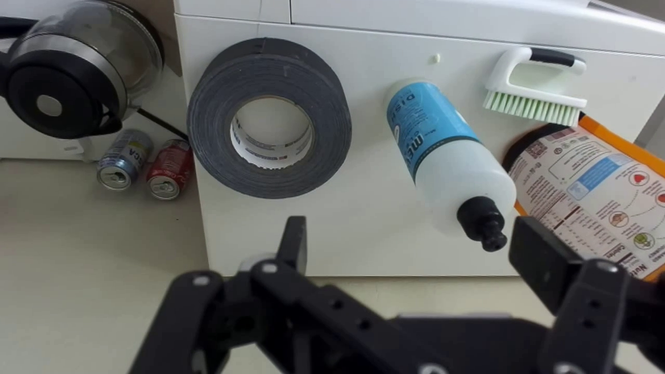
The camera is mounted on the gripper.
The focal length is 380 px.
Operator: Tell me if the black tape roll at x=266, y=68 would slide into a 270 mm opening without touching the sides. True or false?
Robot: True.
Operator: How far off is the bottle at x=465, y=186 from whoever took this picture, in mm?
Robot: 253 mm.
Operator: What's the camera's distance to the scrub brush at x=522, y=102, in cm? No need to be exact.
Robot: 38 cm.
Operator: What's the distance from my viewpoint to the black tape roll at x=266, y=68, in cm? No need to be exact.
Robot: 32 cm.
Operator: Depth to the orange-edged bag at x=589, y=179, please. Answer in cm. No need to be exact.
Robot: 37 cm.
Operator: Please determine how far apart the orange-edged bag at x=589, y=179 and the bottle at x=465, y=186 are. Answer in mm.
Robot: 202 mm.
